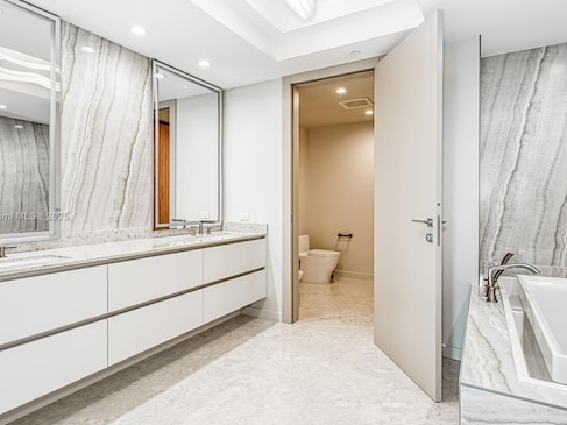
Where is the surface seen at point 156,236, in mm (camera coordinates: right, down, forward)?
(-1033, 201, 2846)

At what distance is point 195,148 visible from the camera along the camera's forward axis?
3.22m

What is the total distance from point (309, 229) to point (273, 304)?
93.9 inches

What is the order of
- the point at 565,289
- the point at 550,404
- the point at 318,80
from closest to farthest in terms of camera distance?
the point at 550,404 < the point at 565,289 < the point at 318,80

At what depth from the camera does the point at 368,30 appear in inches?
93.5

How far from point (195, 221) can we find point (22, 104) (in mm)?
1548

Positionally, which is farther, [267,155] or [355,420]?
[267,155]

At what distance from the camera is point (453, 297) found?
8.10 ft

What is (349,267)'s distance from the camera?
205 inches

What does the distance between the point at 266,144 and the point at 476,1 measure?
74.8 inches

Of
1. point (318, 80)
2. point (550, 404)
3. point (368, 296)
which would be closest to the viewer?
point (550, 404)

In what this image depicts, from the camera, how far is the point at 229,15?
7.50 ft

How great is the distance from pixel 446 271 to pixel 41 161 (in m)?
2.75

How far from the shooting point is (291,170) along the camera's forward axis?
3145mm

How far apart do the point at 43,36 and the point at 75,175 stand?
32.0 inches

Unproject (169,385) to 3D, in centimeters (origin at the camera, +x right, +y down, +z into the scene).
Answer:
(-69, 105, 210)

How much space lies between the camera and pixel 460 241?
96.6 inches

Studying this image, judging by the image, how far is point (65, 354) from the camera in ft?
5.45

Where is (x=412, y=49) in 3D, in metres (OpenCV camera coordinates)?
(0.80, -1.00, 2.12)

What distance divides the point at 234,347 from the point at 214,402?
75 centimetres

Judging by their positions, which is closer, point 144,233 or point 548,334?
point 548,334

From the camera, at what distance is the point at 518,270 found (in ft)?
8.16

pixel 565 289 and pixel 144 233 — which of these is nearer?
pixel 565 289
